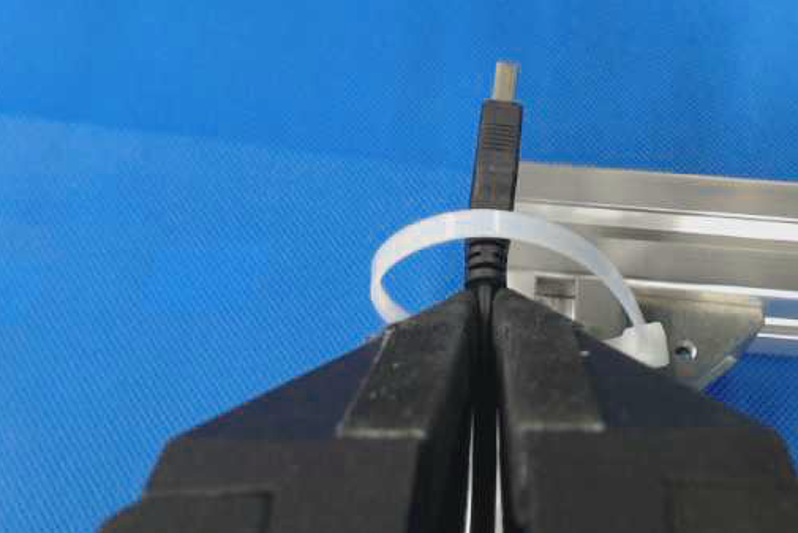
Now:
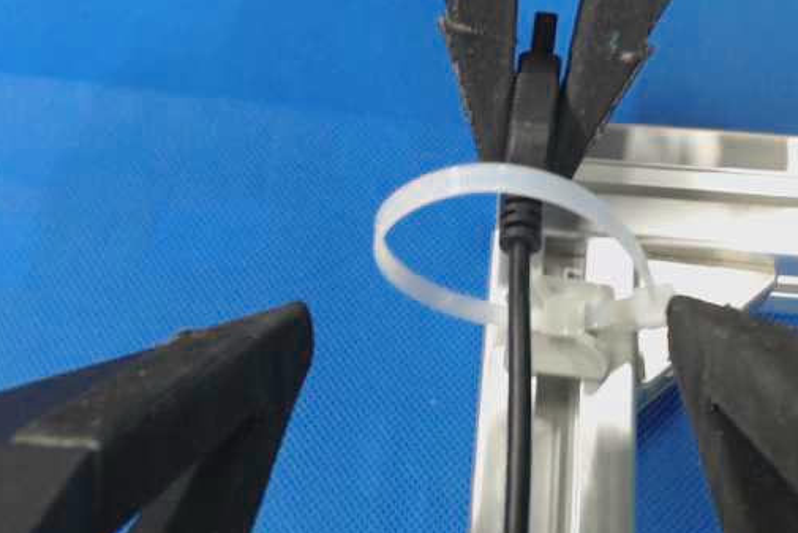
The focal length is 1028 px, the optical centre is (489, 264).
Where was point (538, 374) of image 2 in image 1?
hidden
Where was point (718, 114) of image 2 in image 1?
[703, 159]
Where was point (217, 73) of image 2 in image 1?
[215, 116]
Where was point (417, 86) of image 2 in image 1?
[411, 129]
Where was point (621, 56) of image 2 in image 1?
moved
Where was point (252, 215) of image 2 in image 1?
[248, 255]
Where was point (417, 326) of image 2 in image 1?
hidden
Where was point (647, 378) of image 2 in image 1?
hidden
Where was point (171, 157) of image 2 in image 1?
[170, 198]
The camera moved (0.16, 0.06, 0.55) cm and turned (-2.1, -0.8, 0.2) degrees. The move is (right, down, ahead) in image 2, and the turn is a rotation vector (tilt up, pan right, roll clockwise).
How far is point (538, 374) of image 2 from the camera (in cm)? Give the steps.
Match in image 1: hidden, so can't triangulate
Estimated depth ≈ 18.6 cm
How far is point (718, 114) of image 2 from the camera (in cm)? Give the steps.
Match in image 1: (703, 159)
Lens distortion: small
With the camera's turn undone = (703, 159) rotated by (2.1, 0.8, -0.2) degrees = (719, 120)
Shift in y = 120 - 114 = 6 px, too small to triangulate
Estimated depth ≈ 24.8 cm
